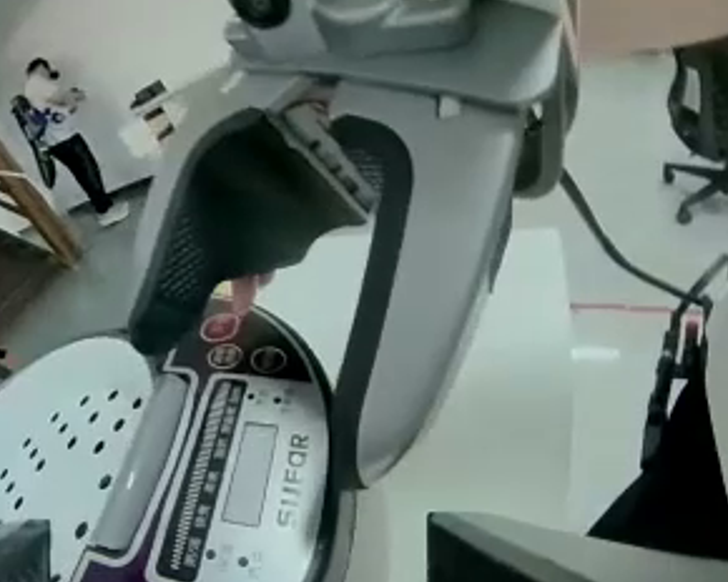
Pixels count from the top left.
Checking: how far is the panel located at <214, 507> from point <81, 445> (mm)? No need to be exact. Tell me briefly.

191 millimeters

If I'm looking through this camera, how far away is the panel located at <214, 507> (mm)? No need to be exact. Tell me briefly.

About 104 millimeters.

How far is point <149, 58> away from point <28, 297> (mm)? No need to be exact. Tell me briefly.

2107 millimeters

